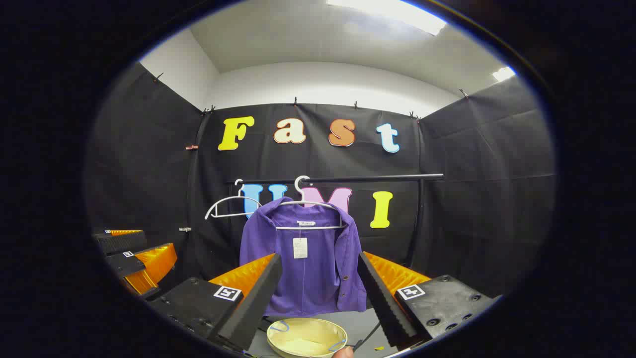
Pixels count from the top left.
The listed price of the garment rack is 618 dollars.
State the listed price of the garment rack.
The listed price of the garment rack is 618 dollars.
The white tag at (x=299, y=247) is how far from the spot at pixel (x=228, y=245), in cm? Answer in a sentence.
Measured point to point, the spot at pixel (x=228, y=245) and the white tag at (x=299, y=247) are 81.3 cm apart.
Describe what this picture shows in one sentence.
A fisheye view shows a purple garment on a white hanger hung from a dark rod, with black and orange gripper fingers in front, a pale bowl below, and colourful letters on black curtains behind.
